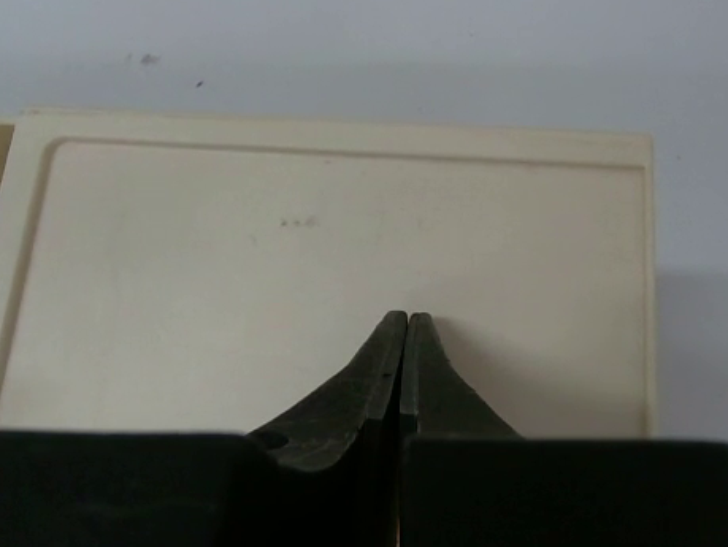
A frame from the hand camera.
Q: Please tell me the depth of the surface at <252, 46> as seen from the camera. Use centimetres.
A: It's about 44.6 centimetres away.
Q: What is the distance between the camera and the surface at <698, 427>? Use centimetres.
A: The surface at <698, 427> sits about 35.6 centimetres away.
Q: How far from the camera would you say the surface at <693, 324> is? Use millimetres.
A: 368 millimetres, roughly.
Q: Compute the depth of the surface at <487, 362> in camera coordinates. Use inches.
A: The surface at <487, 362> sits about 5.9 inches away.
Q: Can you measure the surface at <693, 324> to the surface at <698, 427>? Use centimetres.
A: ~6.2 centimetres
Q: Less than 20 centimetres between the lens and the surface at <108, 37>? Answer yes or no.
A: no
